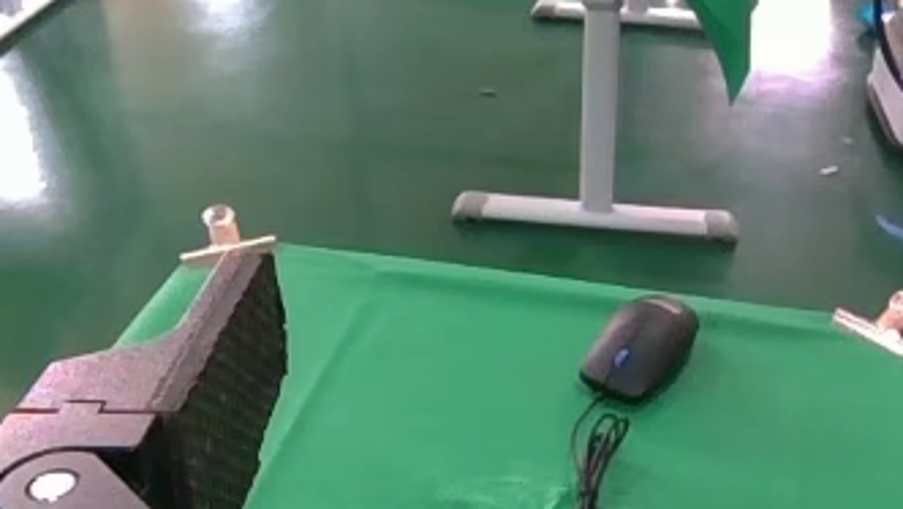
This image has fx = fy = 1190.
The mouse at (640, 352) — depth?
Approximately 82.5 cm.
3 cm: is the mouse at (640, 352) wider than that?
Yes.
